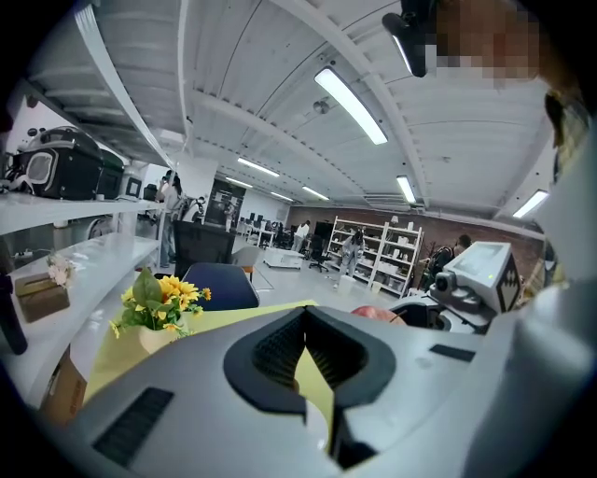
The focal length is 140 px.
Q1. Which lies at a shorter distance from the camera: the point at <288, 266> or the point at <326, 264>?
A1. The point at <288, 266>

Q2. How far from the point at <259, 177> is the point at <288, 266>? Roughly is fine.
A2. Around 3.4m

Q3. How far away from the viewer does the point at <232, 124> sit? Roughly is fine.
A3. Around 2.3m

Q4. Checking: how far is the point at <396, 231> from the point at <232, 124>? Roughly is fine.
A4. Around 5.1m

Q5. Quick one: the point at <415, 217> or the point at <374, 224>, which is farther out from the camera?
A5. The point at <374, 224>

